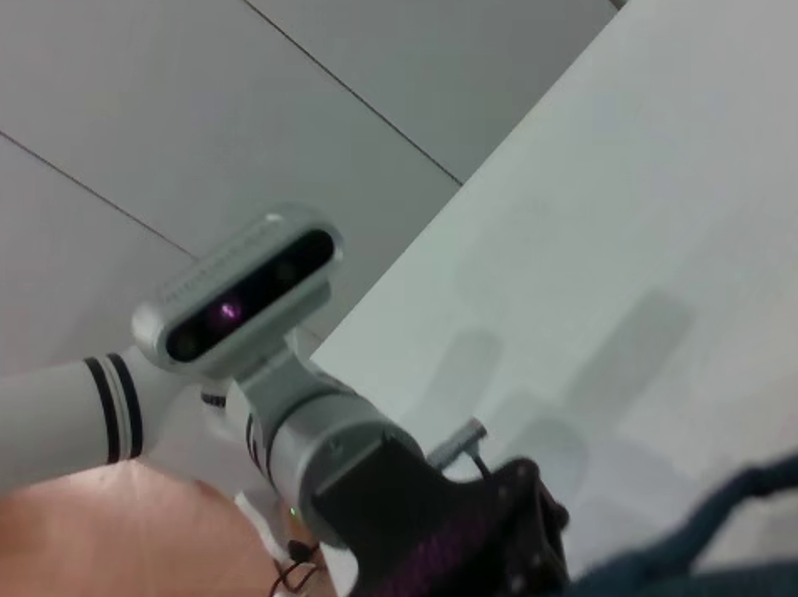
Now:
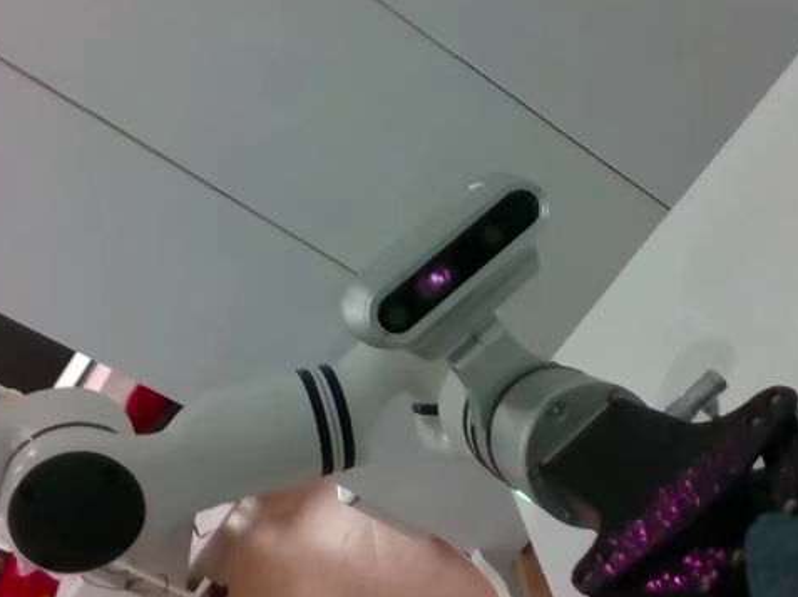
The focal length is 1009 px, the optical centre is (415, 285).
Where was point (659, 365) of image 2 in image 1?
[432, 353]
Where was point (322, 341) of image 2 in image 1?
[91, 288]
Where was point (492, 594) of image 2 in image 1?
[254, 534]
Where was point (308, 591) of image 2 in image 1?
[60, 530]
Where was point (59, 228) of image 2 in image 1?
out of view
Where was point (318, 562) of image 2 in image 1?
[72, 501]
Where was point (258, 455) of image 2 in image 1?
[41, 447]
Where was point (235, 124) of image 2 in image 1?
[3, 55]
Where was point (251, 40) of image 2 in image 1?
out of view
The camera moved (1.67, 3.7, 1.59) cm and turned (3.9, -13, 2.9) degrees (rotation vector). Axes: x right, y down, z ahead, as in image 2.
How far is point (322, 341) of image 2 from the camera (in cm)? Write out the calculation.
Same point in image 1: (91, 288)
Lens distortion: small
With the camera's turn undone = (91, 288) rotated by (-3.9, 13, -2.9) degrees = (332, 365)
Parallax in y = 365 − 341 = 24 px
Pixels from centre = 365 − 285 = 80 px
Depth = (focal length × move down − pixels from centre × move ahead) / parallax = (1009 × 3.7 − 80 × 1.59) / 24 = (3733.3 − 127.2) / 24 = 3606.1 / 24 = 150.3 cm
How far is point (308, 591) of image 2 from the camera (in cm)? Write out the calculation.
Same point in image 1: (60, 530)
Lens distortion: small
With the camera's turn undone = (60, 530) rotated by (-3.9, 13, -2.9) degrees = (312, 602)
Parallax in y = 602 − 591 = 11 px
Pixels from centre = 602 − 285 = 317 px
Depth = (focal length × move down − pixels from centre × move ahead) / parallax = (1009 × 3.7 − 317 × 1.59) / 11 = (3733.3 − 504.03) / 11 = 3229.27 / 11 = 293.6 cm
